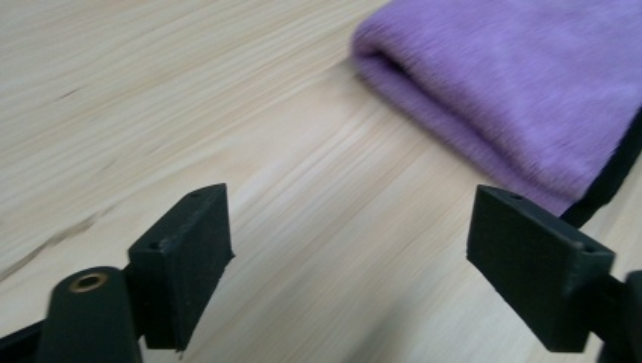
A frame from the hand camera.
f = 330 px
- How much more remote from the camera is point [292, 49] than point [506, 173]?
- 0.051 m
- How far do you reckon the cloth at [523, 97] is from point [506, 173]?
- 0.045 m
- Tell me if the cloth at [523, 97] is farther away than point [579, 263]. Return a boolean.
- true
- Give the depth of point [406, 224] relative to the camera.
- 0.148 m
- Find the depth of point [176, 182].
- 0.153 m
- What's farther from the viewpoint: point [214, 59] or point [535, 282]?
- point [214, 59]
